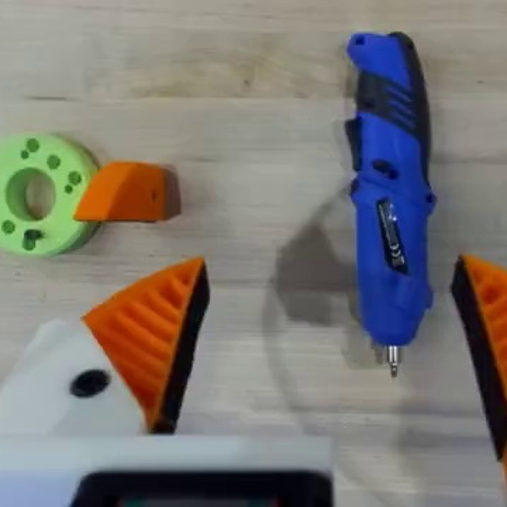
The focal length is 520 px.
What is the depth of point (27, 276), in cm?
38.6
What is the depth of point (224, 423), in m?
0.381
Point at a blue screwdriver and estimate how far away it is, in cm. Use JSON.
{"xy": [390, 197], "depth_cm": 32.3}
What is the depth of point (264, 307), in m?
0.375
